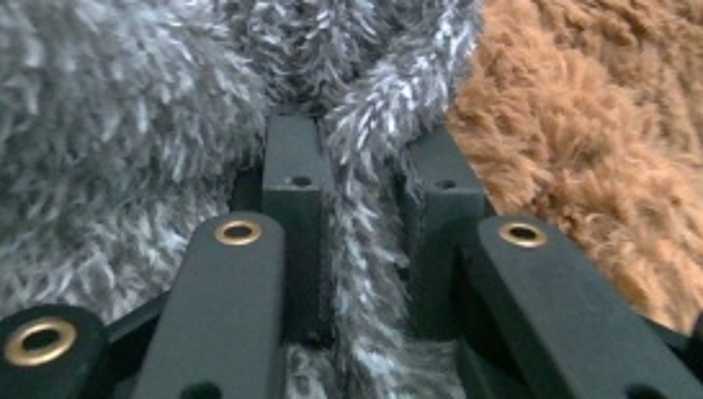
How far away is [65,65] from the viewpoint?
7.9 cm

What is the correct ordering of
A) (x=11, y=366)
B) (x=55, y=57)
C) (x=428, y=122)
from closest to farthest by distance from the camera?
(x=11, y=366) → (x=55, y=57) → (x=428, y=122)

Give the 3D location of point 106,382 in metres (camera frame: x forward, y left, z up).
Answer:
(0.064, 0.028, -0.021)

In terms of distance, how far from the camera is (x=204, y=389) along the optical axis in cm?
5.4

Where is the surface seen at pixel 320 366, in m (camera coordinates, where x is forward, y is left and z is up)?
(0.089, 0.005, -0.026)

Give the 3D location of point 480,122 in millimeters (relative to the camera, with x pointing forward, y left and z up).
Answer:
(151, -34, 21)

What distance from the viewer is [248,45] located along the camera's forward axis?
116 millimetres

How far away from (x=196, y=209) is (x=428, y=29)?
2.12 inches

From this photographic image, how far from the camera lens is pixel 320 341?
91 millimetres

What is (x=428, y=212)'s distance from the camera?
3.32 inches

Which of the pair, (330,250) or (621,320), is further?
(330,250)

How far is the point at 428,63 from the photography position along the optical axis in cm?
9.7

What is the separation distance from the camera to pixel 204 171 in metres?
0.102

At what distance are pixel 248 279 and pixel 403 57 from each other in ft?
0.168

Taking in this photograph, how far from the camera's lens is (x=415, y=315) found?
8.8 centimetres

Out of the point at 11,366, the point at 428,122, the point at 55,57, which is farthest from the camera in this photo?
the point at 428,122

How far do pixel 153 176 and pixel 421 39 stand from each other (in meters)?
0.053

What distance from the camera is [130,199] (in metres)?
0.094

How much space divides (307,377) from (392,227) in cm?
2.7

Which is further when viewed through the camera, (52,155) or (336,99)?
(336,99)

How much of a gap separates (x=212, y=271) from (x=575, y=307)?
0.140 feet

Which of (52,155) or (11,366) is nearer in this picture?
(11,366)
